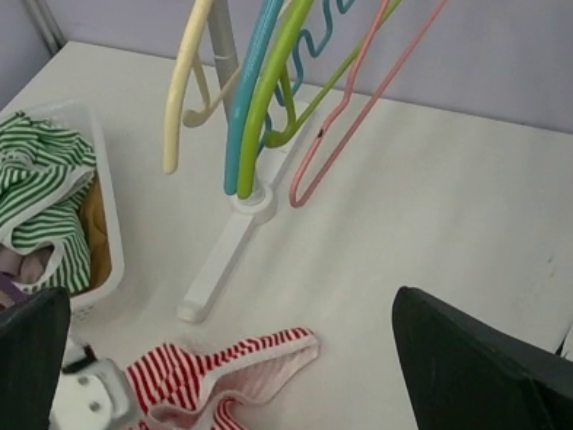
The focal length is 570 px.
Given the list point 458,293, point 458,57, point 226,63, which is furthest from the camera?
point 458,57

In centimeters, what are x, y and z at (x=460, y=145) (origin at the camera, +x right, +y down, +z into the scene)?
(23.0, -9.3, 78.6)

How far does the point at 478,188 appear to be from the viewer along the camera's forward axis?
0.738 meters

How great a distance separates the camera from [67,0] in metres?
0.973

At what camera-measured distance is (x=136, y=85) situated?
948mm

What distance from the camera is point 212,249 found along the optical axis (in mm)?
722

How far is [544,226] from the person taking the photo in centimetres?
69.4

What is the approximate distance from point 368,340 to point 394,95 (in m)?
0.388

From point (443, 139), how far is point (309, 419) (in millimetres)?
421

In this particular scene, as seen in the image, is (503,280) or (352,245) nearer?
(503,280)

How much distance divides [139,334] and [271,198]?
0.772 feet

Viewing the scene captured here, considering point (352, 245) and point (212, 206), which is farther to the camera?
point (212, 206)

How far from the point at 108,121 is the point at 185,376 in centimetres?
49.3

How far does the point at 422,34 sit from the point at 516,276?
322mm

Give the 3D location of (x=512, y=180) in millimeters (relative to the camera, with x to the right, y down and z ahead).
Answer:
(281, -44, 740)

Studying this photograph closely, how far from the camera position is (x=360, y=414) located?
0.579 meters

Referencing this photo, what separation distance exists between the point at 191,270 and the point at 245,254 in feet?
0.231

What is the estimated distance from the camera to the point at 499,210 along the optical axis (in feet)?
2.342

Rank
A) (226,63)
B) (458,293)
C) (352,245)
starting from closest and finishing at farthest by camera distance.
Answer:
(226,63), (458,293), (352,245)

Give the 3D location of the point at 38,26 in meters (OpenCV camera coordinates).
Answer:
(-0.461, -0.351, 1.028)

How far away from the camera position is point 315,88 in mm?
890

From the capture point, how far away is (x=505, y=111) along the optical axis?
2.613 feet
